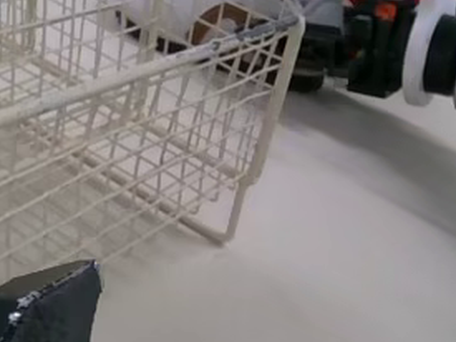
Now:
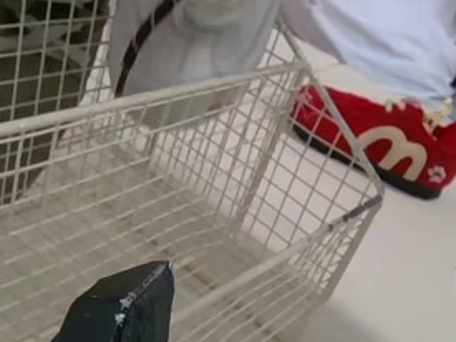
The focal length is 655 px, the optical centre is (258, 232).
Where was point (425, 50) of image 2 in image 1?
out of view
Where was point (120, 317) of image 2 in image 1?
on the gripper
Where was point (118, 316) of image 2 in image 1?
on the gripper
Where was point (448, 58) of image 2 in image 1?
out of view
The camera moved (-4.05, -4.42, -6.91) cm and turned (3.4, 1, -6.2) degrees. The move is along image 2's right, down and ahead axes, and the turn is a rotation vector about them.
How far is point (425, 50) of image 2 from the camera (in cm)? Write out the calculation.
Same point in image 1: out of view, so can't triangulate
Depth by eye ≈ 106.3 cm
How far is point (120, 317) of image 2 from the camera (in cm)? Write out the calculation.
Same point in image 1: it moves with the camera, so can't triangulate
Depth by eye ≈ 7.6 cm
